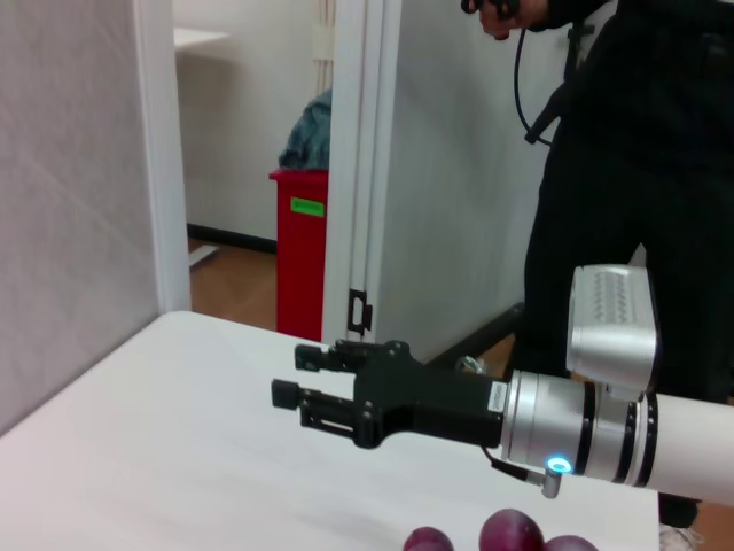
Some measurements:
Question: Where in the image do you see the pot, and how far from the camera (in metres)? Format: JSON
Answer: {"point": null, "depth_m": null}

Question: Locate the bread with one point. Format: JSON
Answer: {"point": null}

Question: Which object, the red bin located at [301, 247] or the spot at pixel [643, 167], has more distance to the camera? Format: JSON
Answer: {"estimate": "red bin located at [301, 247]"}

